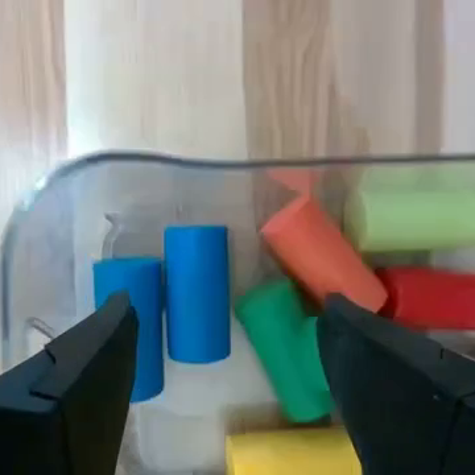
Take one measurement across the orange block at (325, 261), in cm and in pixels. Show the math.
True size ~ 2.8 cm
Opposite edges: (300, 282), (348, 244)
Apparent size = sqrt((348 - 300)**2 + (282 - 244)**2) = 61 px
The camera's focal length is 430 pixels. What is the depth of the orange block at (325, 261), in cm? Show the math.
Depth = focal length * true size / apparent size = 430 * 2.8 / 61 = 19.7 cm
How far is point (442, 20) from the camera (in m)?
0.223
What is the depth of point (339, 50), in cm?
22.0
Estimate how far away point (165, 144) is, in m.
0.215
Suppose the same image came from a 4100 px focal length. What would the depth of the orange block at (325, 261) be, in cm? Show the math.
Depth = focal length * true size / apparent size = 4100 * 2.8 / 61 = 188.2 cm
